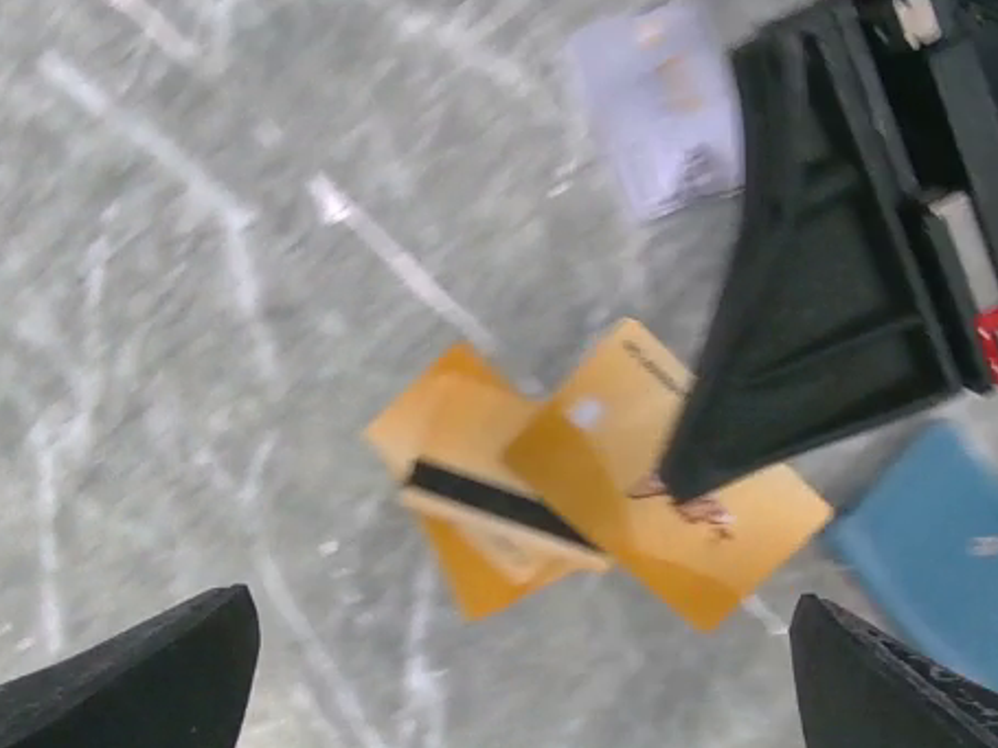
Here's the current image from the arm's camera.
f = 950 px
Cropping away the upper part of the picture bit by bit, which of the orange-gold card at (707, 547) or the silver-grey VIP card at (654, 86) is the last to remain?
the orange-gold card
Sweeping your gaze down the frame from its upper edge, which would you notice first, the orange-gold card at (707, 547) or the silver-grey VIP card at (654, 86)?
the silver-grey VIP card
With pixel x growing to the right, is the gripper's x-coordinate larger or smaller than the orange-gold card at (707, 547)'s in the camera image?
smaller
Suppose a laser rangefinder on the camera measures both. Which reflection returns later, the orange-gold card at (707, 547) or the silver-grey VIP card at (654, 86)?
the silver-grey VIP card
